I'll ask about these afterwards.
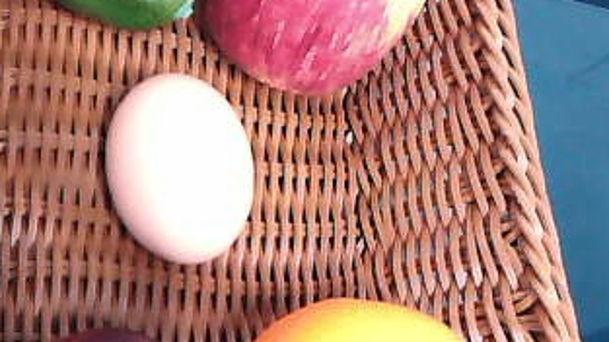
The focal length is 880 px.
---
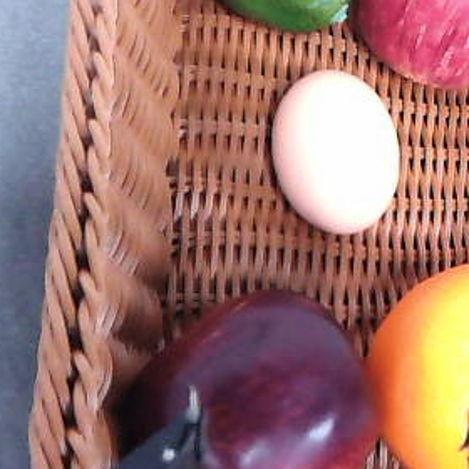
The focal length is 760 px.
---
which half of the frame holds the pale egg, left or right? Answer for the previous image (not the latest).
Left.
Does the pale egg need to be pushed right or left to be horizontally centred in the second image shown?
Left.
